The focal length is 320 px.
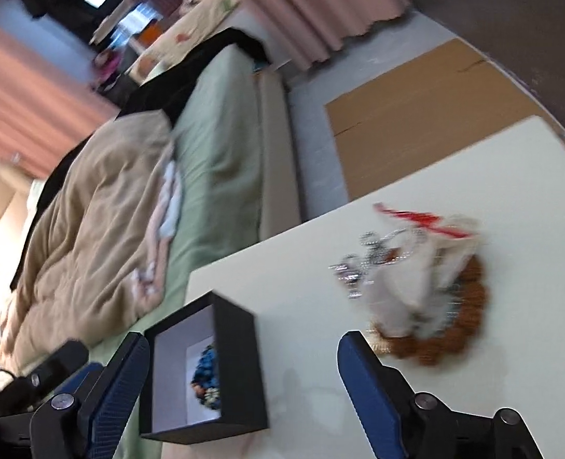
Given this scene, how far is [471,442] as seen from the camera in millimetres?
59

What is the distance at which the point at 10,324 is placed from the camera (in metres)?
0.811

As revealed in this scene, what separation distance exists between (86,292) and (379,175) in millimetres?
807

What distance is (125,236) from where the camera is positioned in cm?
51.9

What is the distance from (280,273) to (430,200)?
156 mm

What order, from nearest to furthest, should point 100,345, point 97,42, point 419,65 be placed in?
point 100,345
point 419,65
point 97,42

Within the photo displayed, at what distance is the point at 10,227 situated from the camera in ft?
5.523

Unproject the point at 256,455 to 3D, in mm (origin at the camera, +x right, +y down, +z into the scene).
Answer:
(-16, 182, 211)

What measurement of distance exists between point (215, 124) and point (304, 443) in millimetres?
677

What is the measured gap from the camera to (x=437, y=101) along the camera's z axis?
898 mm

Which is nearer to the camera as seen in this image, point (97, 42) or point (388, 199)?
point (388, 199)

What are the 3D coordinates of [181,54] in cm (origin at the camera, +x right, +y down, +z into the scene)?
(-49.8, -94.3, 145.3)

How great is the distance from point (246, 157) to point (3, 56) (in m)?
1.782

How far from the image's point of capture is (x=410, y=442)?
0.203ft

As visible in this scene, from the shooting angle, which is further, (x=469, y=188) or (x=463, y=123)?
(x=463, y=123)

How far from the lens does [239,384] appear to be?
0.221 metres

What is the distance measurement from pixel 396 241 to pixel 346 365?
0.164 meters

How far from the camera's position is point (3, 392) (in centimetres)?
10.1

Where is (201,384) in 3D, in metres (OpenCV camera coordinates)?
(-0.075, 0.148, 0.272)

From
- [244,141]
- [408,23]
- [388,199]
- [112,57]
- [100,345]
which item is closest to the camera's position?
[388,199]

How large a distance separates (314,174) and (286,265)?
81.8cm

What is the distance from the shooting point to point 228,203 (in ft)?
1.921
